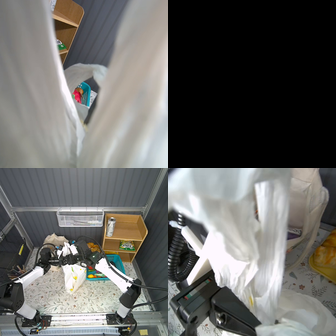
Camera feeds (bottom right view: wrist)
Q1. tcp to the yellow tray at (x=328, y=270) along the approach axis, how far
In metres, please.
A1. About 0.255 metres

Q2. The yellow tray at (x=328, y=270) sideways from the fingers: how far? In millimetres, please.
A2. Right by 304 millimetres

